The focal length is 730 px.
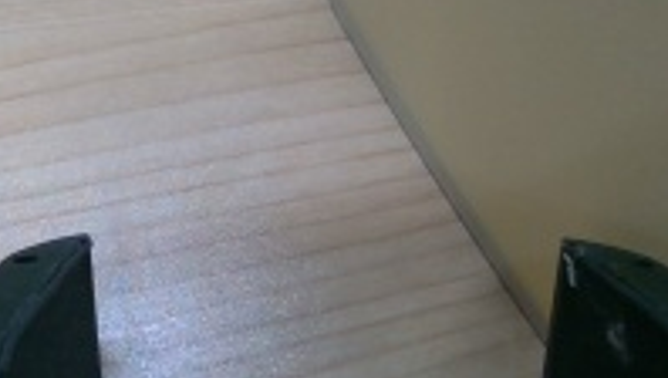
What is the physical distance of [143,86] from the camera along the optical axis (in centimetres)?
13.5

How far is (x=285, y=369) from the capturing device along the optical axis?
108mm

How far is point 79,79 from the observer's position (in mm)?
133

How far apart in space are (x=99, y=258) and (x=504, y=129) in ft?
0.218

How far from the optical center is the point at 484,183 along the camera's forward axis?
0.125 meters

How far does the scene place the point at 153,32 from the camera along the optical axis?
14.3cm

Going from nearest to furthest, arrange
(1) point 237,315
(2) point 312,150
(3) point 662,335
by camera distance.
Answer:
(3) point 662,335
(1) point 237,315
(2) point 312,150

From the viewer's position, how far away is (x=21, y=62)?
0.132 m

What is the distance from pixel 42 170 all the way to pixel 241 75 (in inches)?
1.66

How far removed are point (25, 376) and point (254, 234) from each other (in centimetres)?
5.8

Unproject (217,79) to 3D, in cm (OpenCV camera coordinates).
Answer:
(-2.2, -2.1, 13.9)

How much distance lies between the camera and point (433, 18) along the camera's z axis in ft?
0.405

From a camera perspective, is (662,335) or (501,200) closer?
(662,335)

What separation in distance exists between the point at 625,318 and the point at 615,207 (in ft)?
0.053

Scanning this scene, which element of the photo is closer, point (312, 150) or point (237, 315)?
point (237, 315)

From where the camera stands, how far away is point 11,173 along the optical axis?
0.118 metres

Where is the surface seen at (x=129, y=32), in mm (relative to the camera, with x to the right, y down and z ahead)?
(-40, -30, 142)

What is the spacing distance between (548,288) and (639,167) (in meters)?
0.036

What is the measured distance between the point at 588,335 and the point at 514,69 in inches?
1.40

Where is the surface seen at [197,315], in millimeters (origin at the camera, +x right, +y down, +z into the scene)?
(-21, 19, 110)

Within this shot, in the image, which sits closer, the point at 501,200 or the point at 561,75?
the point at 561,75

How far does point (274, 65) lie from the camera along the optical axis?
14.5 cm

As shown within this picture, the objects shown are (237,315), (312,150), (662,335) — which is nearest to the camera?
(662,335)
